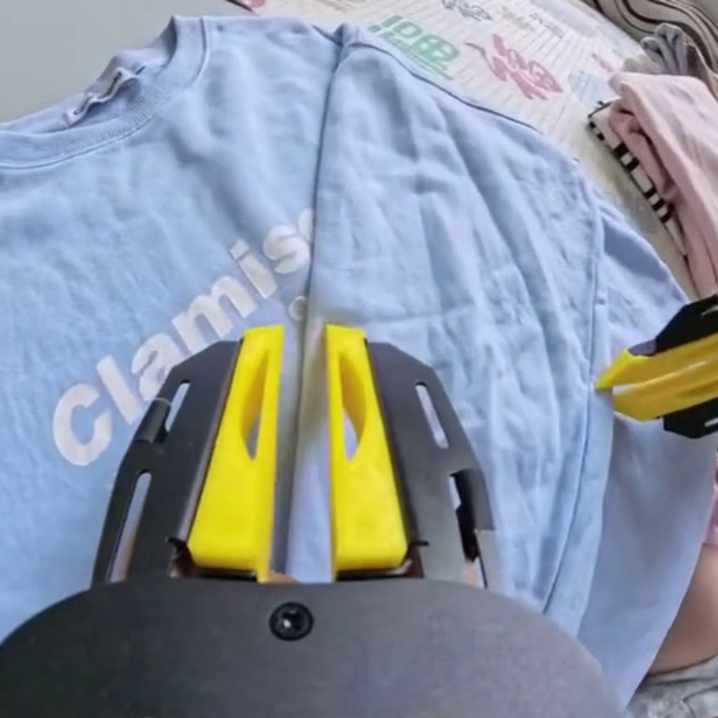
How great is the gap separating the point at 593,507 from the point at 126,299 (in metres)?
0.295

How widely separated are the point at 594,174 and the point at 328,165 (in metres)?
0.319

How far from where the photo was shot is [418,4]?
36.9 cm

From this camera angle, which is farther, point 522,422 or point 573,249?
point 573,249

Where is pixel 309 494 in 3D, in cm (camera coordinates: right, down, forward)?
(-2.2, 6.4, 17.3)

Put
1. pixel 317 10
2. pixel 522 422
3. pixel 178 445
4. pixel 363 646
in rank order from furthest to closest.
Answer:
pixel 317 10 > pixel 522 422 > pixel 178 445 > pixel 363 646

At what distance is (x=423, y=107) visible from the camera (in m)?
0.258

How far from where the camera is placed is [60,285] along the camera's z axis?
0.545 feet

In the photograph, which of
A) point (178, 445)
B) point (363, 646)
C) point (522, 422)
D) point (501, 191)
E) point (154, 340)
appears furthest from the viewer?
point (501, 191)

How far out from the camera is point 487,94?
1.105 ft

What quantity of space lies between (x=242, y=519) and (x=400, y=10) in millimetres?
548

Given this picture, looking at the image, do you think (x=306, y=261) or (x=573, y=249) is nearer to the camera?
(x=306, y=261)

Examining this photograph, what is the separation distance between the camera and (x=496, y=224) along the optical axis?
24.9 cm

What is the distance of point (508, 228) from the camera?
25.1 centimetres

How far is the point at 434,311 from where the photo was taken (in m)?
0.219

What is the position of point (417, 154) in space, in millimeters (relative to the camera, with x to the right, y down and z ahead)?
(45, -143, 248)

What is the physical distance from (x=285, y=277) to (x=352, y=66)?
7.97 inches

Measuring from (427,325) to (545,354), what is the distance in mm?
83

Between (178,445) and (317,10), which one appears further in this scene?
(317,10)

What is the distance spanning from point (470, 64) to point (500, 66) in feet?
0.176

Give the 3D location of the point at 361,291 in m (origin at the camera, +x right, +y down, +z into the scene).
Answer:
(0.002, -0.037, 0.209)

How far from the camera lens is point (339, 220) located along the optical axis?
218 millimetres

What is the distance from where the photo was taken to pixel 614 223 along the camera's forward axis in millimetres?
297
